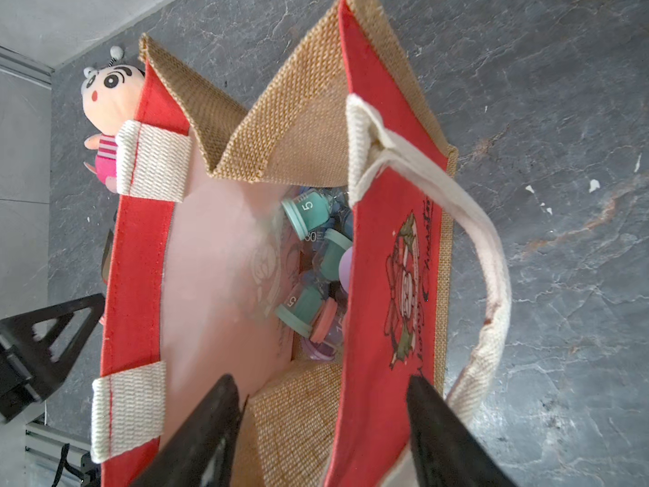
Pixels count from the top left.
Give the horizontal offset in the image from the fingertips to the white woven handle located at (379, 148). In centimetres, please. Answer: right by 1.6 centimetres
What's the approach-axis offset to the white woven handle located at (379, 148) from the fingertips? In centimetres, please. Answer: 3.5 centimetres
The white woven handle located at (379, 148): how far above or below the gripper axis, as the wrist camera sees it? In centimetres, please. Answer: up by 6.1 centimetres
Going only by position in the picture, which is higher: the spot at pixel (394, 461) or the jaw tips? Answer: the jaw tips
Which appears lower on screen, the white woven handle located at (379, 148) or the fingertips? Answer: the fingertips
